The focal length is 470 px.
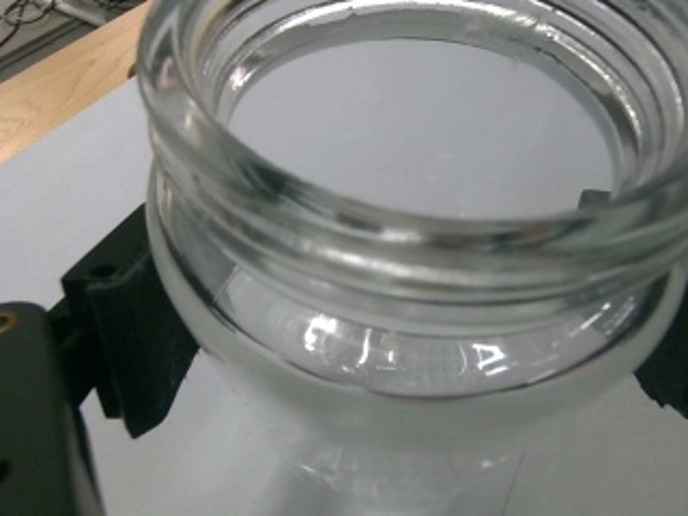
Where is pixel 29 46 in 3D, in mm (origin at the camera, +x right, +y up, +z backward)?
(-993, 670, -1518)

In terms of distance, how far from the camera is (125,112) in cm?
29.0

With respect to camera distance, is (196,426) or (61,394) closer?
(61,394)

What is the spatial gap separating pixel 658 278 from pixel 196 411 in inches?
6.51

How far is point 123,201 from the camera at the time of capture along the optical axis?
24.9 cm

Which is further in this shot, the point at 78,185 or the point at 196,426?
the point at 78,185

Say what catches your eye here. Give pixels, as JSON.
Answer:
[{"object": "glass jar", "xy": [428, 216]}]

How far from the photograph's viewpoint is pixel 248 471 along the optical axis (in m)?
0.17

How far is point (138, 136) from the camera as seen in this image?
277mm

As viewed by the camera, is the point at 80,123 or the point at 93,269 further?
the point at 80,123

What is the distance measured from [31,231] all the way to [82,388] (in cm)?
20.3

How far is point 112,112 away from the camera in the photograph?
0.29m

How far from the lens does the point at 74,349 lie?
0.238 ft

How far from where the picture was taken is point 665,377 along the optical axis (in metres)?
0.08

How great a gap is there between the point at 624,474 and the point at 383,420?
6.15 inches

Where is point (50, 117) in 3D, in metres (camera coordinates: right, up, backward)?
(-0.195, 0.094, -0.320)

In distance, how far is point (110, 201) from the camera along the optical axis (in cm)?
24.9

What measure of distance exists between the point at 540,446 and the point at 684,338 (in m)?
0.12
